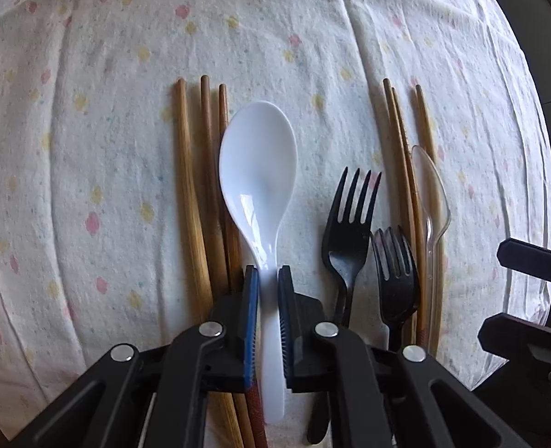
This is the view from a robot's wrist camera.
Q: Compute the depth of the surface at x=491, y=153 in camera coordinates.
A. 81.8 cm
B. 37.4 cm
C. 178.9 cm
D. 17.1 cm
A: D. 17.1 cm
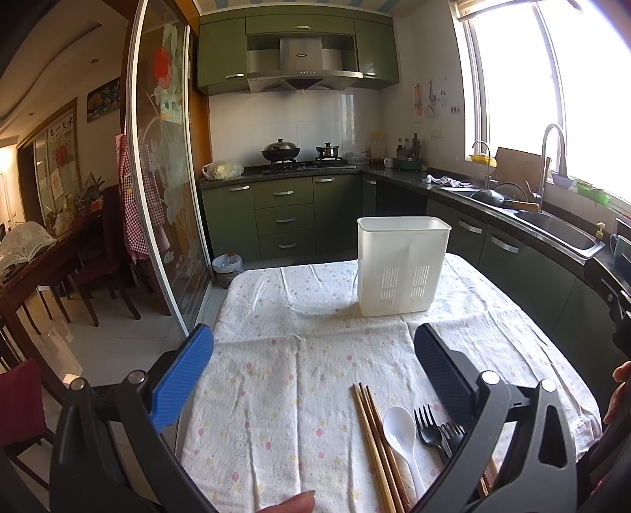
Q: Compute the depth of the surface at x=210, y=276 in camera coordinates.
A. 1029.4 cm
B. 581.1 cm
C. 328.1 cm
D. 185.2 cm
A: D. 185.2 cm
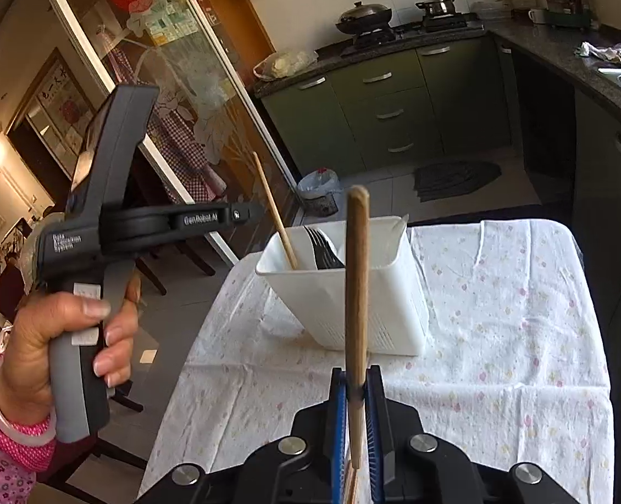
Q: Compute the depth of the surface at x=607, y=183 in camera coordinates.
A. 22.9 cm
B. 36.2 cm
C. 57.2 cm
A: C. 57.2 cm
